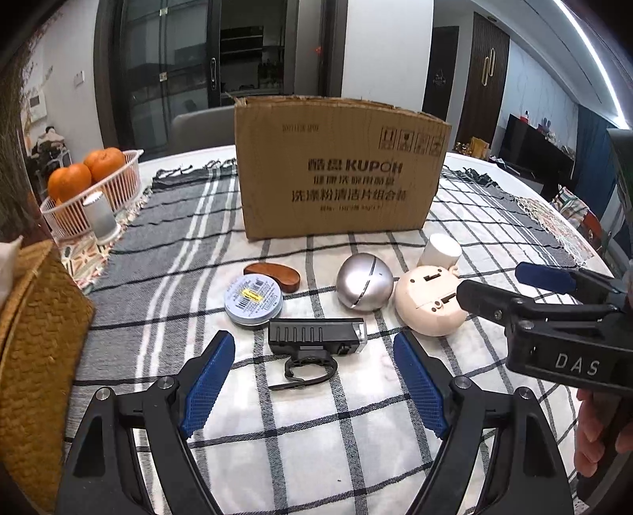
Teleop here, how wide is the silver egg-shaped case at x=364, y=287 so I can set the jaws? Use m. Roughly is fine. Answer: About 0.05 m, judging by the image.
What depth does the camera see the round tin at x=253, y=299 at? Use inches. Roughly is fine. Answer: It's roughly 8 in from the lens.
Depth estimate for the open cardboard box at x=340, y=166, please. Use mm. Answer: Roughly 224 mm from the viewpoint.
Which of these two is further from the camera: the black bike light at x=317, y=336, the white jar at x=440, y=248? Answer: That would be the white jar.
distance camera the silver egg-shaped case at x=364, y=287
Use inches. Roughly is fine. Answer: Roughly 8 in.
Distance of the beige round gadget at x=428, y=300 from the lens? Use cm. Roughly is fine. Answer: Depth: 18 cm.
